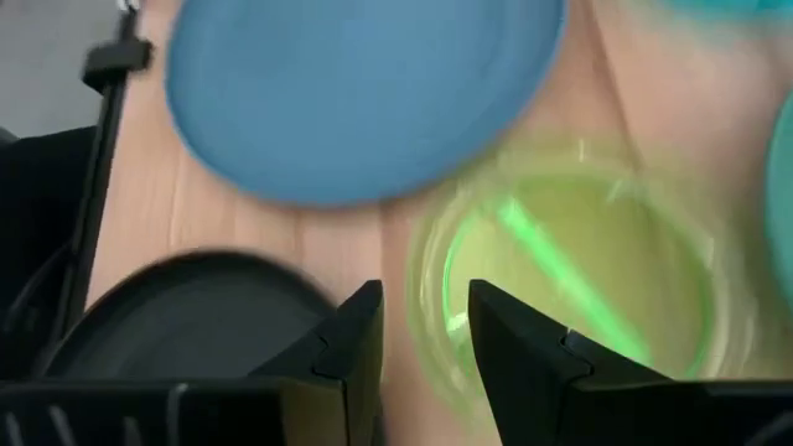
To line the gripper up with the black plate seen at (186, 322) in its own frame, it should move 13 cm to the left and 7 cm down.
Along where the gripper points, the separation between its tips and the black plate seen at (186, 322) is 9 cm.
